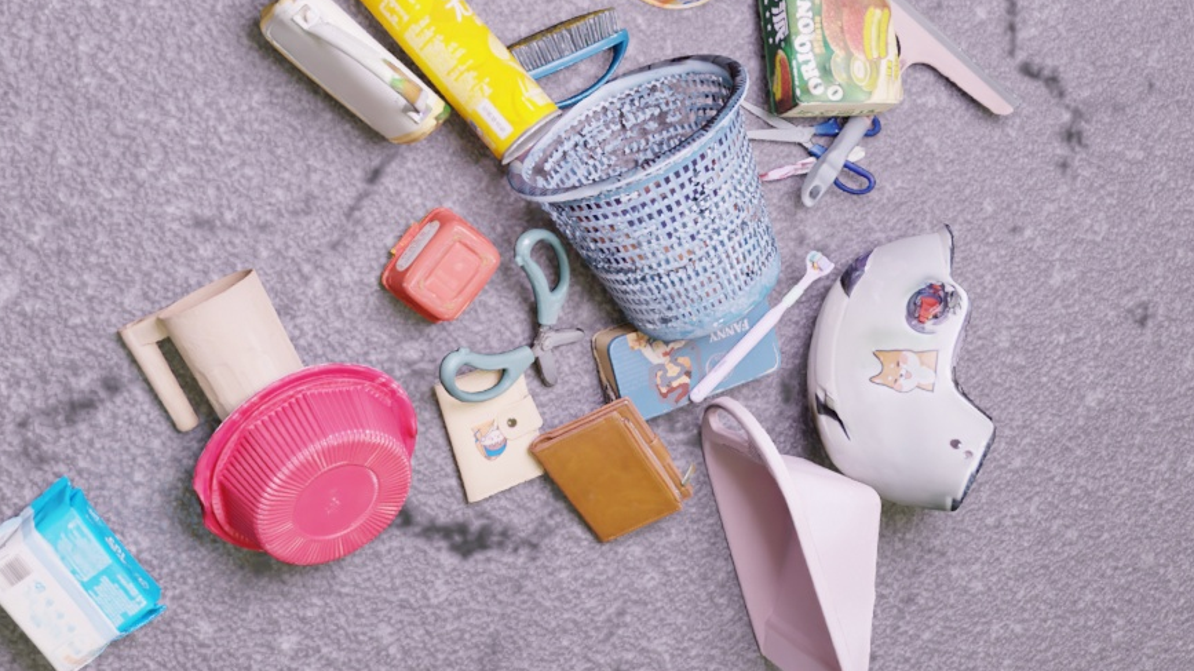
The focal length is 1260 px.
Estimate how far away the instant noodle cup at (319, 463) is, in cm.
105.0
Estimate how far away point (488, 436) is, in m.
1.15
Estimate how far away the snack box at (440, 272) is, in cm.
111.0
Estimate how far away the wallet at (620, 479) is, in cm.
117.4
